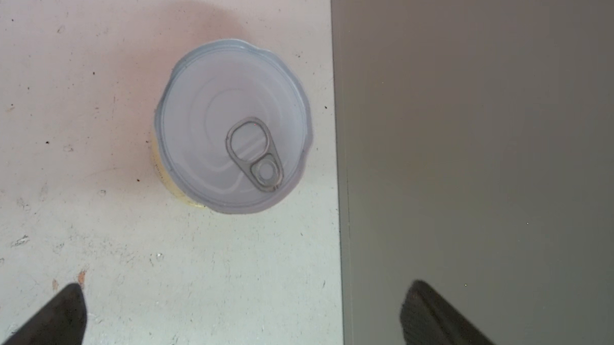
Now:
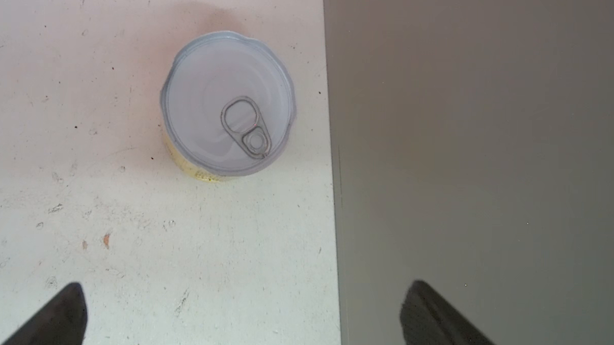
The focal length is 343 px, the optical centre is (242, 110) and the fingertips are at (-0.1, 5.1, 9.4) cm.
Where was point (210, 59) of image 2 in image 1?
[215, 71]
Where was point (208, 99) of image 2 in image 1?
[211, 119]
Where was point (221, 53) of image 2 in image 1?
[228, 65]
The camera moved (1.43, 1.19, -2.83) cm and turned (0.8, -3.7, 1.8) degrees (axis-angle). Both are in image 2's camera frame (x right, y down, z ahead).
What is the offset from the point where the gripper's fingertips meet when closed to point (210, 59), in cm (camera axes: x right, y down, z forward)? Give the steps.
Same point in image 1: (215, 71)
Lens distortion: small
Without the rotation = (215, 71) rotated by (-0.8, 3.7, -1.8) degrees = (236, 76)
Shift in x = 236 - 210 = 26 px
Pixels from centre = 236 - 242 = -6 px
Depth = (focal length × move right - pixels from centre × move ahead) / shift = (343 × 1.43 - (-6) × (-2.83)) / 26 = (490.49 - 16.98) / 26 = 473.51 / 26 = 18.2 cm
Right of the camera ≈ -1.7 cm
Down from the camera ≈ -2.5 cm
Offset = (right, down, depth) - fingertips = (-1.7, -2.5, 18.2) - (-0.1, 5.1, 9.4) = (-1.6, -7.6, 8.8) cm
Between the fingers? no
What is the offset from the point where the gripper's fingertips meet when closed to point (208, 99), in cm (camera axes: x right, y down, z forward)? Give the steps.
Same point in image 1: (211, 119)
Lens distortion: small
Without the rotation = (211, 119) rotated by (-0.8, 3.7, -1.8) degrees = (234, 124)
Shift in x = 234 - 208 = 26 px
Pixels from centre = 234 - 242 = -8 px
Depth = (focal length × move right - pixels from centre × move ahead) / shift = (343 × 1.43 - (-8) × (-2.83)) / 26 = (490.49 - 22.64) / 26 = 467.85 / 26 = 18.0 cm
Right of the camera = (x - centre x) × depth / focal length = (208 - 242) × 18.0 / 343 = -1.8 cm
Down from the camera = (y - centre y) × depth / focal length = (99 - 110) × 18.0 / 343 = -0.6 cm
Offset = (right, down, depth) - fingertips = (-1.8, -0.6, 18.0) - (-0.1, 5.1, 9.4) = (-1.7, -5.7, 8.6) cm
Between the fingers? no
